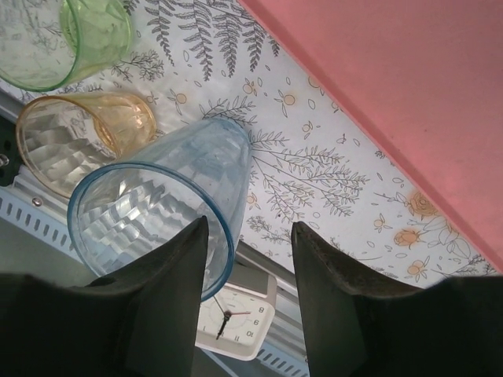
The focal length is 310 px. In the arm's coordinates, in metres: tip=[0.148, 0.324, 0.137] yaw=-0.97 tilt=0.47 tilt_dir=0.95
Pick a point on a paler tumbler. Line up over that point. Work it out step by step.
Paler tumbler: pixel (192, 156)
Going straight down, the gripper lands at: (277, 149)
Gap right in the image ~ -0.033 m
Gap up in the image ~ 0.028 m (measured parallel to the ground, though from here the point appears below the landing spot)
Image right, in the arm's axes = (cos(yaw), sin(yaw)) = (cos(-0.97), sin(-0.97)) = (0.565, -0.825)
Image up, in the arm's axes = (-sin(yaw), cos(yaw)) = (0.825, 0.565)
Move = gap right * image right + gap up * image up = -0.033 * (0.565, -0.825) + 0.028 * (0.825, 0.565) = (0.004, 0.043) m
Target = tip + move = (0.148, 0.324) + (0.004, 0.043) = (0.152, 0.367) m
Length of the move = sqrt(0.004**2 + 0.043**2) = 0.043 m
Lined up before the move (within 0.02 m)? 0.043 >= 0.02, so no
